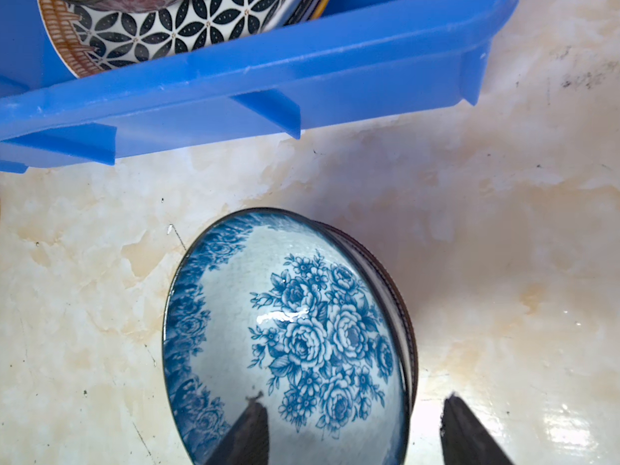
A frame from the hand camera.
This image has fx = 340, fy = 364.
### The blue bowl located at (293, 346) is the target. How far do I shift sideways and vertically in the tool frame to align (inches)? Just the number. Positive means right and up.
(-1.2, -1.7)

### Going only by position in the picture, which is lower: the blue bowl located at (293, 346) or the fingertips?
the fingertips

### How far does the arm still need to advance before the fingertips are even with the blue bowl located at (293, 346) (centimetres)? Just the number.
6.8

